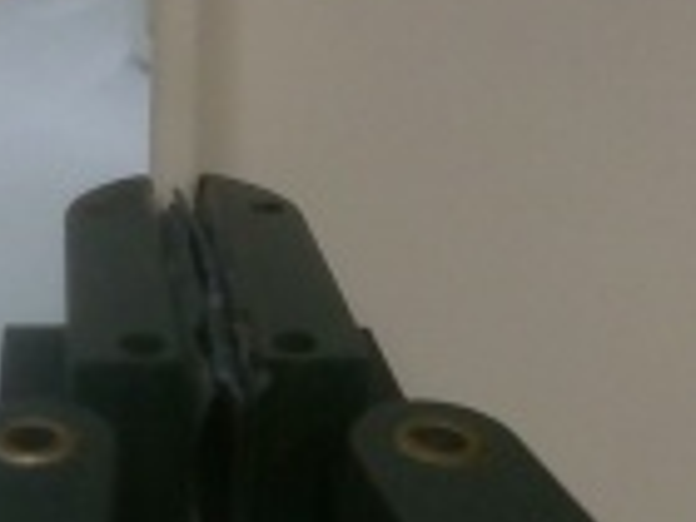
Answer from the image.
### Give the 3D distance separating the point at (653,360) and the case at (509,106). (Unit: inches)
1.1 in

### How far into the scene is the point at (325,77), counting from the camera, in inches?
4.4 in

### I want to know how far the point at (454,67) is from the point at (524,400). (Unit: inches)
1.3 in

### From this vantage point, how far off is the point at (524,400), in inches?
4.5 in

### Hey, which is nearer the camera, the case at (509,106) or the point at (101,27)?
The case at (509,106)

